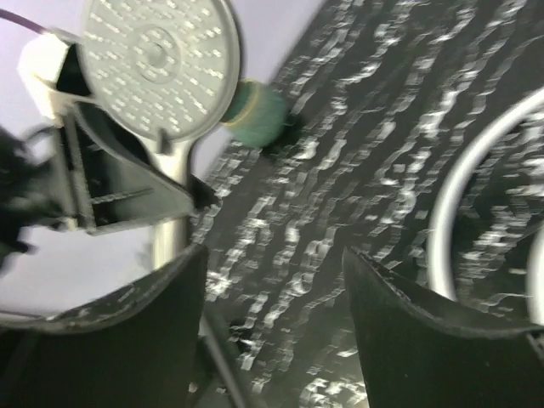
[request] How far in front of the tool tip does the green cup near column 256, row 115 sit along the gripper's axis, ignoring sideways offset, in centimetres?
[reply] 37.9 centimetres
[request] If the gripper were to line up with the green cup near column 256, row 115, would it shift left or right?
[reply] left
